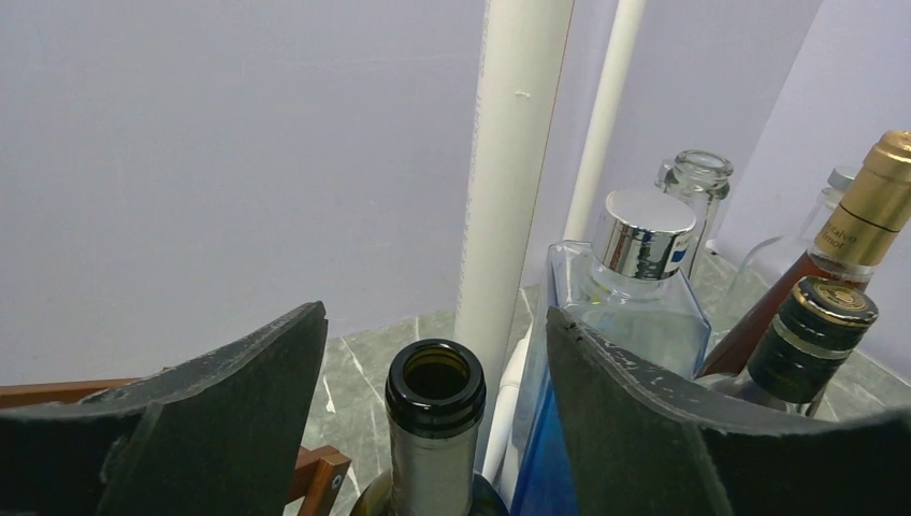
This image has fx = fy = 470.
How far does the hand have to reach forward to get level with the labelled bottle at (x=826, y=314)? It's 1.8 cm.
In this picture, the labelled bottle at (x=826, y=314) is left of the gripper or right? I'd say right.
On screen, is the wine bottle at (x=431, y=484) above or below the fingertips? In the shot, the wine bottle at (x=431, y=484) is below the fingertips.
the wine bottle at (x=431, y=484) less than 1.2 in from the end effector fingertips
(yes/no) no
